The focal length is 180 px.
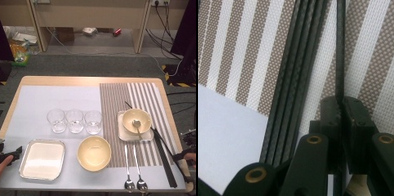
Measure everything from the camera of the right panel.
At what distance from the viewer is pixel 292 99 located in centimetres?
12.0

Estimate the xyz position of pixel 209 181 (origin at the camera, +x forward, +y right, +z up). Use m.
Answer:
(0.171, -0.076, -0.075)

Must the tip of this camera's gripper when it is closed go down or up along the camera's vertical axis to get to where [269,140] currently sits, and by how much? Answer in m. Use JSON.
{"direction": "down", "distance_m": 0.024}

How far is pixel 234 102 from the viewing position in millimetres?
151

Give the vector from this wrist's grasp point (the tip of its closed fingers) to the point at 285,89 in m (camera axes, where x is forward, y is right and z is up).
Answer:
(0.013, -0.032, 0.012)

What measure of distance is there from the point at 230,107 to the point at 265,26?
0.230 ft

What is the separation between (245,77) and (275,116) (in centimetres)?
4.1

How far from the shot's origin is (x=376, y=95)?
0.326ft

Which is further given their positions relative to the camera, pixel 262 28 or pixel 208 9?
pixel 208 9

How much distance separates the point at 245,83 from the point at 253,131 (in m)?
0.04

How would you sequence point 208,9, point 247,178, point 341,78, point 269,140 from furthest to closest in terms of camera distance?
point 208,9 → point 269,140 → point 341,78 → point 247,178

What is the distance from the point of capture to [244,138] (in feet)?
0.49

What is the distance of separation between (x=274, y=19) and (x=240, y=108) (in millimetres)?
72

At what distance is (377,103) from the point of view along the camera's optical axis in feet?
0.33

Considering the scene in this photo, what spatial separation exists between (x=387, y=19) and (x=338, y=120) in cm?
6.7

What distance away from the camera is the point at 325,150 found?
6.2 cm

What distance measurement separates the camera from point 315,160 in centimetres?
5.7

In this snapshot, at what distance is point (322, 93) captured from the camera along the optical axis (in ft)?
0.38

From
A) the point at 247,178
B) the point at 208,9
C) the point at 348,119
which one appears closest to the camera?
the point at 247,178

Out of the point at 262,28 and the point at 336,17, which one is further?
the point at 262,28

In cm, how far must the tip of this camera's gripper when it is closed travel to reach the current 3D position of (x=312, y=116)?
1.8

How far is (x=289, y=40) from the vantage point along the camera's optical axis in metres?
0.12

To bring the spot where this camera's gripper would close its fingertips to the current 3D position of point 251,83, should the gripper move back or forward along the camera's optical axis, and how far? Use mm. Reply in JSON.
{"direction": "forward", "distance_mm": 32}

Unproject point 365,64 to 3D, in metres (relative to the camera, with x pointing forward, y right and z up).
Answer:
(0.102, 0.041, 0.020)

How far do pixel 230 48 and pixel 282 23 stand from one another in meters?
0.05

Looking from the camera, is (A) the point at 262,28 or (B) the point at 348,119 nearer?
(B) the point at 348,119

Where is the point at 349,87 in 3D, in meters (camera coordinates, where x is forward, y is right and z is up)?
(0.101, 0.031, 0.006)
